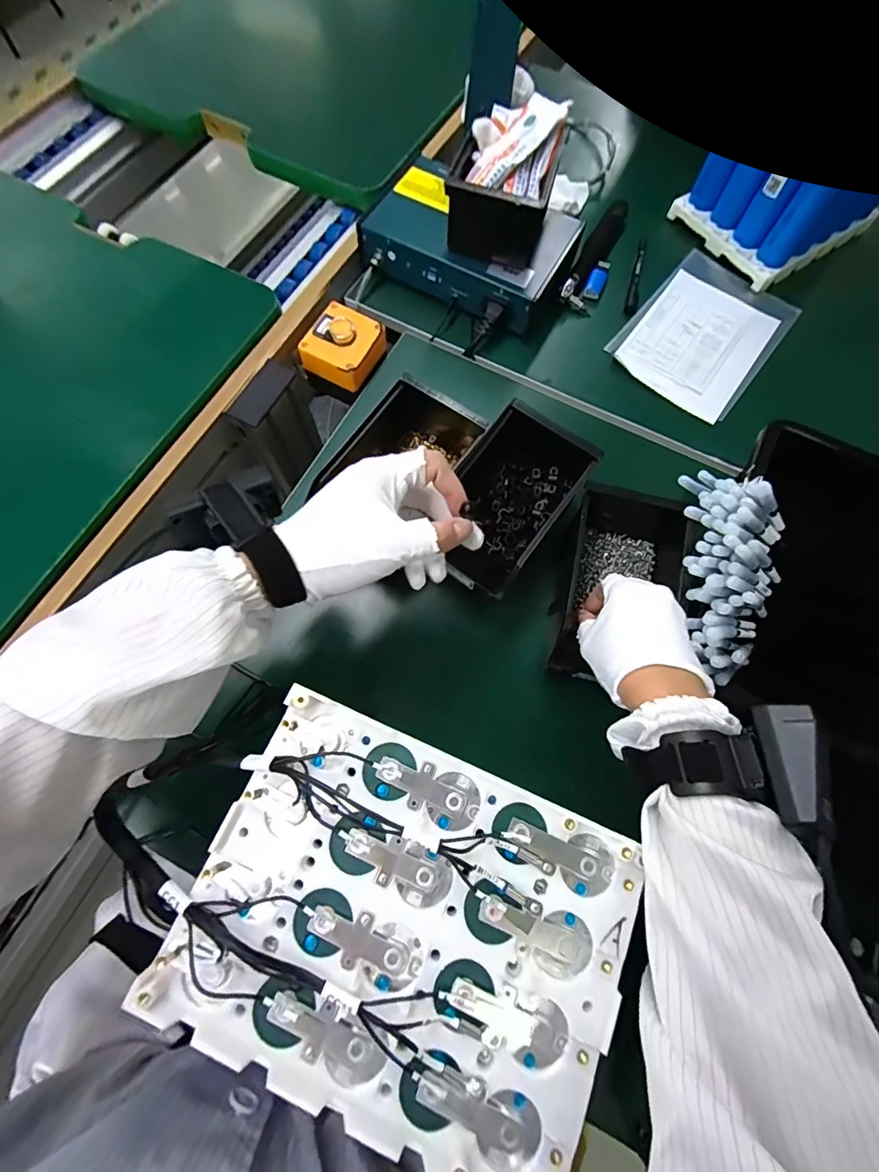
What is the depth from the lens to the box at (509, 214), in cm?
53.6
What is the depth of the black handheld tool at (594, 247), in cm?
62.5
